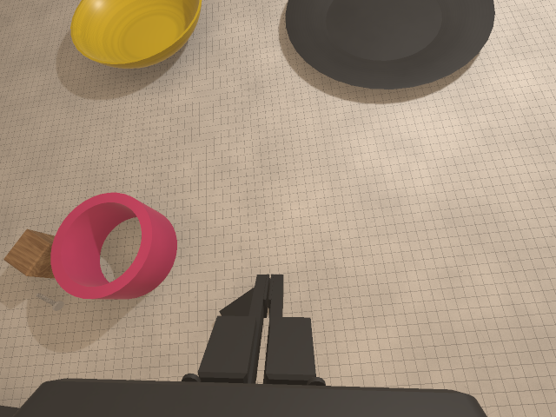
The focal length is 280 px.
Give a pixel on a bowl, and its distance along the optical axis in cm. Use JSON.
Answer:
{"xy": [133, 29], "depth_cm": 39.3}

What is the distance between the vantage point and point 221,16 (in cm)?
38.6

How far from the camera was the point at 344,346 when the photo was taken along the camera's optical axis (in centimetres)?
24.1

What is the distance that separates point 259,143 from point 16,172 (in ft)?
1.00

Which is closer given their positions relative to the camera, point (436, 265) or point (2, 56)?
point (436, 265)

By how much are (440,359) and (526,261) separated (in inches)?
4.60

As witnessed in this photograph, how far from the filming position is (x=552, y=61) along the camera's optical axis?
11.98 inches

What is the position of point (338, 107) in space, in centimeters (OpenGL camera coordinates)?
(6.9, 11.6, -31.8)

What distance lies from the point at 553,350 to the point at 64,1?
2.444 ft

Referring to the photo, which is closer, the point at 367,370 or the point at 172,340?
the point at 367,370

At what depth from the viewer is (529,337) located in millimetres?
227

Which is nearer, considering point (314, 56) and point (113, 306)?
point (113, 306)

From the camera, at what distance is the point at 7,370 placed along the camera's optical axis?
0.879 feet

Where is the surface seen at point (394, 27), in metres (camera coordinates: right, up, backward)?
(0.143, 0.222, -0.339)

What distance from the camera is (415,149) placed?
29.0 cm

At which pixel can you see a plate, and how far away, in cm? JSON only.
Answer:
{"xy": [388, 38], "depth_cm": 33.5}

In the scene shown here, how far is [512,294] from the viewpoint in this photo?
23.8 centimetres

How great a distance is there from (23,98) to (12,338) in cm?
31.1

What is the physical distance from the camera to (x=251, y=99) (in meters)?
0.34

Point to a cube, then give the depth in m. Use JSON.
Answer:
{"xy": [32, 254], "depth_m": 0.265}
